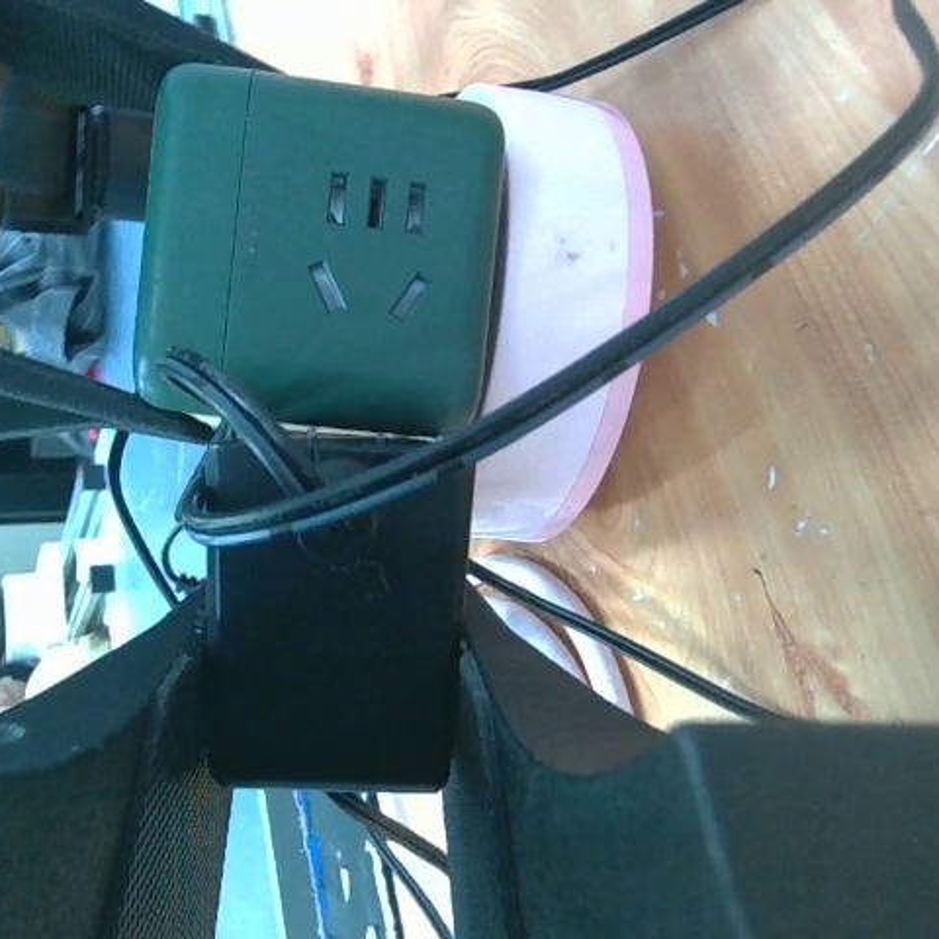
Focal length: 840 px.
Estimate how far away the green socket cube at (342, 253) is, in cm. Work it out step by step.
True span ≈ 5.4 cm
Edges: (146, 235), (493, 267)
Span in the image = √((493 − 146)² + (267 − 235)²) = 348 px
Depth = focal length × true span / span in the image = 840 × 5.4 / 348 = 13.0 cm
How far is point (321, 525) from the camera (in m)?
0.10
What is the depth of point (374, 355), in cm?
13.2
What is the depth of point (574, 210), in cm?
14.4
